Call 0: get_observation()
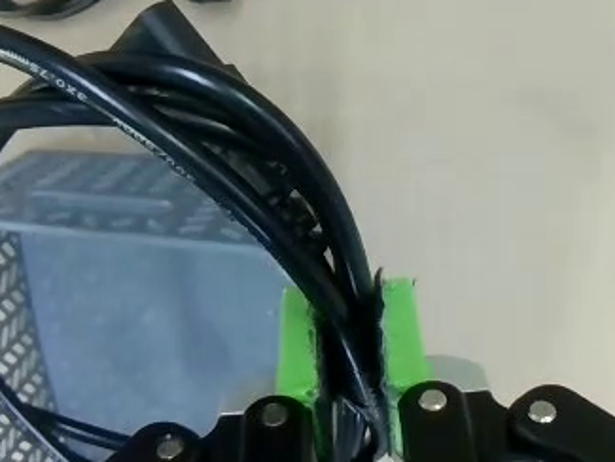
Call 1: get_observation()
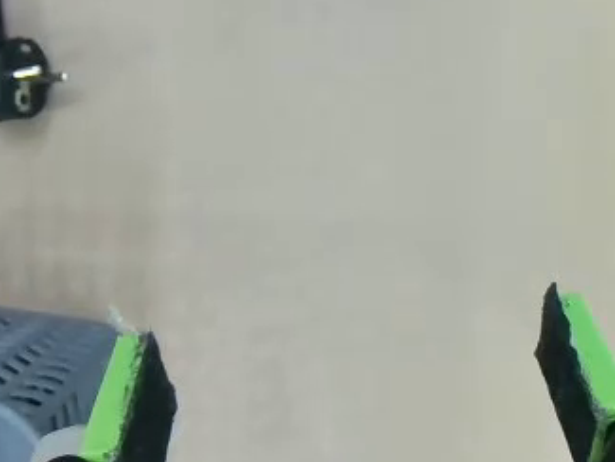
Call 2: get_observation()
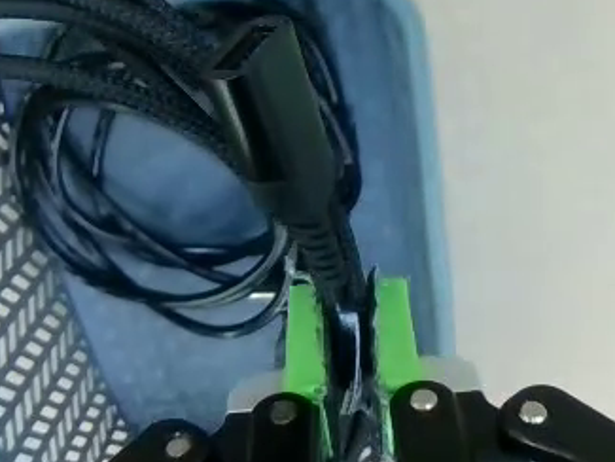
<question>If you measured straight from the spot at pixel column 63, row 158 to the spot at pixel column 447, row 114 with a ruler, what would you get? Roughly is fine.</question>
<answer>197 millimeters</answer>
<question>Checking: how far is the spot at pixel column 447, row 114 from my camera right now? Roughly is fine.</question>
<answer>327 millimeters</answer>
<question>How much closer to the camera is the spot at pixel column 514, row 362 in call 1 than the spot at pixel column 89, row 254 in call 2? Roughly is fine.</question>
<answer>52 millimeters</answer>
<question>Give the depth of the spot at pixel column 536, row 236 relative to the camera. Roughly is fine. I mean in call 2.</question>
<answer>357 millimeters</answer>
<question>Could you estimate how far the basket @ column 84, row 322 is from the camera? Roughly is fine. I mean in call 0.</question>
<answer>467 millimeters</answer>
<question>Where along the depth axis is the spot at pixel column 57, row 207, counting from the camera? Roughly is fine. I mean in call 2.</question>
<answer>357 millimeters</answer>
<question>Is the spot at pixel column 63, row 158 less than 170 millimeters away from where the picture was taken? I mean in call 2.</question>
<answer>No</answer>
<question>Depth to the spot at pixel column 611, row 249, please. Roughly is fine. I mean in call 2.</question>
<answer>358 millimeters</answer>
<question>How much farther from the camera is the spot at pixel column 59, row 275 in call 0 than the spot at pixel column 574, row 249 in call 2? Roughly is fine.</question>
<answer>93 millimeters</answer>
